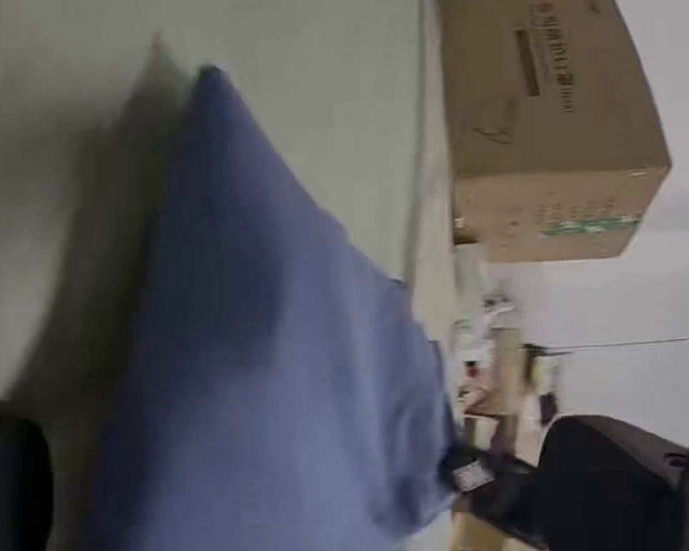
Question: What depth does the camera see the point at <684, 356> at (centimeters)?
Answer: 255.1 centimetres.

Question: Depth reading at the point at <238, 16> (centimeters)?
Answer: 15.5 centimetres.

Question: Measure the straight-line distance from the point at <660, 288> to the point at <238, 16>. In centimeters, please.
Answer: 277.1 centimetres.

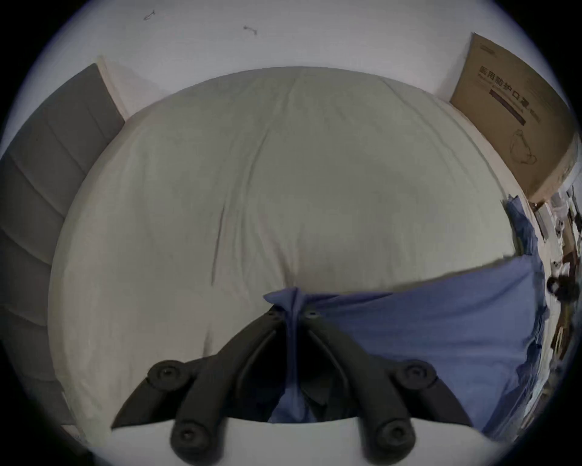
Question: What depth does the camera see the point at <363, 241> at (centimeters)?
Answer: 12.9 centimetres.

Question: Depth reading at the point at <232, 117> (centimeters)?
Answer: 22.2 centimetres.

Question: Measure the straight-line distance from the point at <417, 133> to the point at <232, 117>. In centimeters, please.
Answer: 30.8 centimetres.

